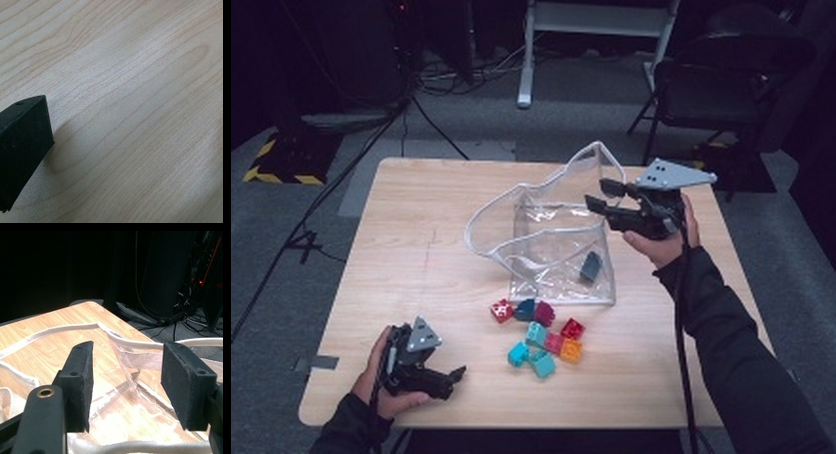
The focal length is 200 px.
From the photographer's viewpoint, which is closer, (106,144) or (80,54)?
(106,144)

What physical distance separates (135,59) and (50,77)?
0.046m

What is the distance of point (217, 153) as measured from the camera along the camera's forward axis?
88 mm

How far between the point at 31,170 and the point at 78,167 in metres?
0.026

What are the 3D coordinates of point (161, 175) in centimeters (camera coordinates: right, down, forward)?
(2.2, 2.8, 8.7)

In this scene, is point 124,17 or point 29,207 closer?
point 29,207

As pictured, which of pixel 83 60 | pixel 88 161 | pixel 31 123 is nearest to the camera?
pixel 31 123

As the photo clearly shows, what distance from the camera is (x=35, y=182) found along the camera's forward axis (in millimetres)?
93

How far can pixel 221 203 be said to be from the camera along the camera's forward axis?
0.080 meters

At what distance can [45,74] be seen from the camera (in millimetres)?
113

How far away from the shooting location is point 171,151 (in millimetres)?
90

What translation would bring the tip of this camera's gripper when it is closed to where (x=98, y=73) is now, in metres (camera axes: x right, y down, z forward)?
(-0.025, -0.016, 0.004)

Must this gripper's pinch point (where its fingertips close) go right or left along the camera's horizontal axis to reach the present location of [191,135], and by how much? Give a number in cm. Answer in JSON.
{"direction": "right", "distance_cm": 2.0}

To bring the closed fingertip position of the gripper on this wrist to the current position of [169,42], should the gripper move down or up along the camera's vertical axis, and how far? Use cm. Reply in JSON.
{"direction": "up", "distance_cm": 3.6}

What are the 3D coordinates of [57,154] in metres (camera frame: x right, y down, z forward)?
(-0.025, 0.020, 0.096)

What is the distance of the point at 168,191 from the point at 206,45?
83 mm

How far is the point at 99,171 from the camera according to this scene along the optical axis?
0.091 m

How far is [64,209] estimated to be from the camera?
0.087 meters

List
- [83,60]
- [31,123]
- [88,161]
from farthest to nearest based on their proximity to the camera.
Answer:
[83,60]
[88,161]
[31,123]

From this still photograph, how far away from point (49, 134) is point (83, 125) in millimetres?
18

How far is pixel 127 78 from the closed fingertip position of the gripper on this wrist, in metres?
0.016

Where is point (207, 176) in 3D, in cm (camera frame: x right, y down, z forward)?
(4.3, 2.9, 8.5)

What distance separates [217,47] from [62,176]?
0.106 meters

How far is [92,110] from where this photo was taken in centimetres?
10.2

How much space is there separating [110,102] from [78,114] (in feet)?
0.056

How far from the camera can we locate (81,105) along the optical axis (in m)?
0.104
